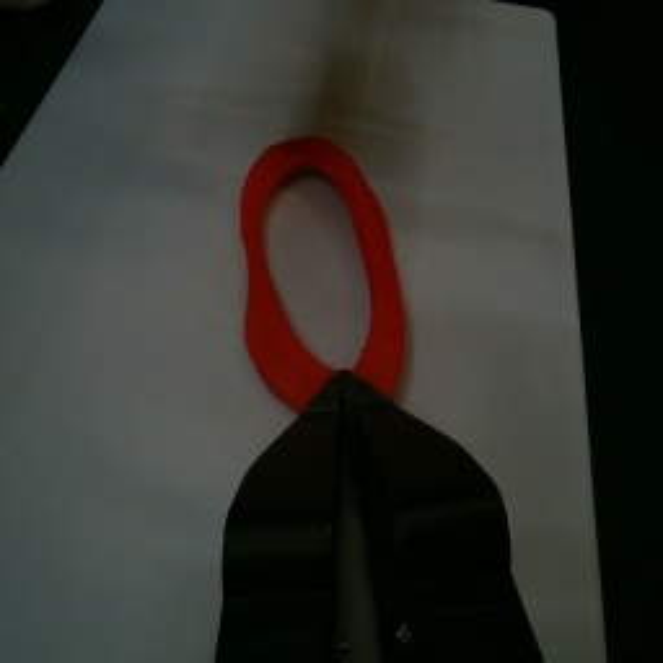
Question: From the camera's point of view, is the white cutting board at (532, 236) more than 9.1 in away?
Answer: No

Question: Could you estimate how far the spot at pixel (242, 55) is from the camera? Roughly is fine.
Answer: Around 22 cm

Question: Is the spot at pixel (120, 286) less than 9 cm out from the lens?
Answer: No

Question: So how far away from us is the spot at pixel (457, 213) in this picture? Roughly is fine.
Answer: Around 18 cm

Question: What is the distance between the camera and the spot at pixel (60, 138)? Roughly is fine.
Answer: Around 20 cm

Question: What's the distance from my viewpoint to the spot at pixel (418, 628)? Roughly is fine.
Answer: Around 7 cm

